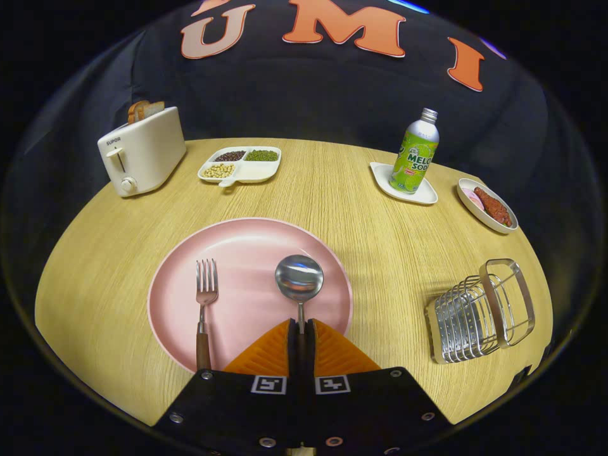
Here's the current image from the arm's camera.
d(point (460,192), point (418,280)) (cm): 30
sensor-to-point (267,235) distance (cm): 24
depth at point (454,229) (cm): 30
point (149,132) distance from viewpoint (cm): 24
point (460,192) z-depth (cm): 36
